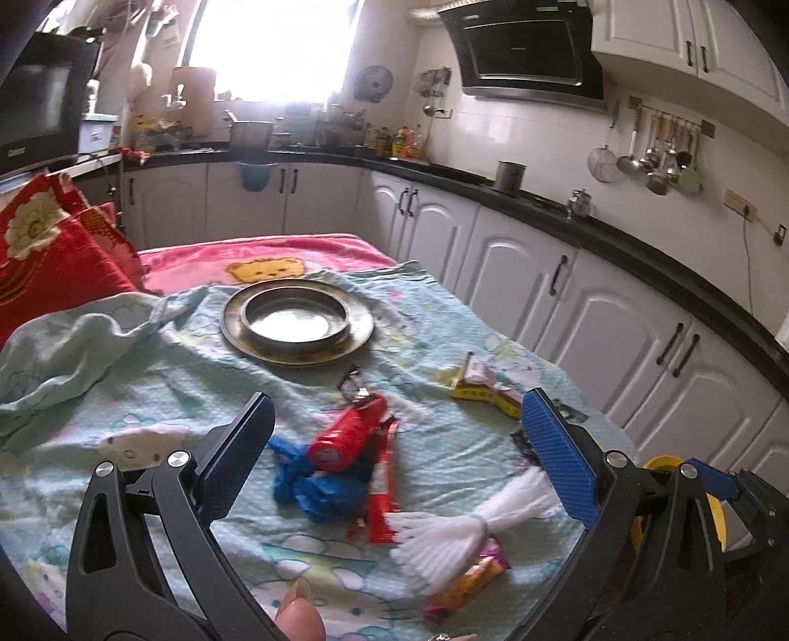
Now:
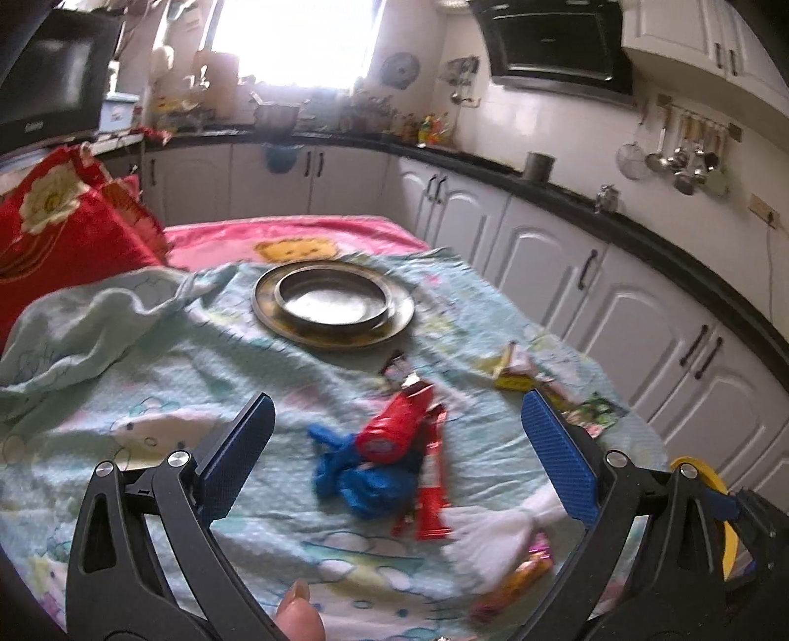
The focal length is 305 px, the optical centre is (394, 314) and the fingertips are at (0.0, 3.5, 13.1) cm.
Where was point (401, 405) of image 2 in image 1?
[352, 417]
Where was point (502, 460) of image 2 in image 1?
[456, 468]
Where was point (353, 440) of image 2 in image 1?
[306, 450]
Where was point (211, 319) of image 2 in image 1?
[183, 341]
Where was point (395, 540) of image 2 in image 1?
[349, 543]
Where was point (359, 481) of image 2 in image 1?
[311, 488]
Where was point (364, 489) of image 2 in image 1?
[316, 496]
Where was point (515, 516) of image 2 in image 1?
[465, 522]
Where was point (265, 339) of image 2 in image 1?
[231, 359]
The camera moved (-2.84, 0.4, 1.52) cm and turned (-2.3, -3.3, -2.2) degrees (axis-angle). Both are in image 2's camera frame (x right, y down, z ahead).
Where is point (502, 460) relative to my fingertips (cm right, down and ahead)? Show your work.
In image 1: (456, 468)
Lens distortion: too large to triangulate
Estimated depth ≈ 23.0 cm
Right of the camera ≈ 9.4 cm
Down from the camera ≈ 12.7 cm
From the fingertips = (right, down, depth) - fingertips = (9.4, 12.7, 23.0) - (0.0, 3.5, 13.1) = (9.4, 9.2, 9.9) cm
Is that point where the fingertips would close? no
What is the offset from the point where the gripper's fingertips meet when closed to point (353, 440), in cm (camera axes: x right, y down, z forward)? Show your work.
In image 1: (306, 450)
Lens distortion: too large to triangulate
Estimated depth ≈ 19.4 cm
Right of the camera ≈ -2.8 cm
Down from the camera ≈ 8.6 cm
From the fingertips = (right, down, depth) - fingertips = (-2.8, 8.6, 19.4) - (0.0, 3.5, 13.1) = (-2.8, 5.1, 6.3) cm
Is that point where the fingertips would close? no
